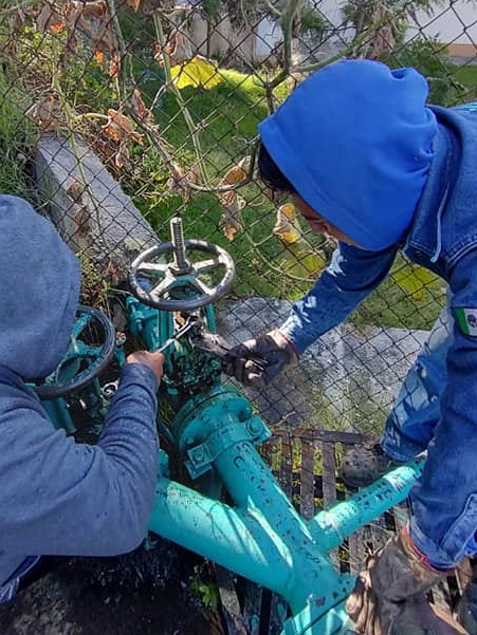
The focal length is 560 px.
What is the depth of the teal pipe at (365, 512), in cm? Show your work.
Endpoints: (314, 539), (424, 463)
Real size ≈ 40.3 cm
Apparent size = √((424 − 314)² + (539 − 463)²) = 134 px
Depth = focal length × real size ÷ apparent size = 560 × 40.3 ÷ 134 = 168.4 cm
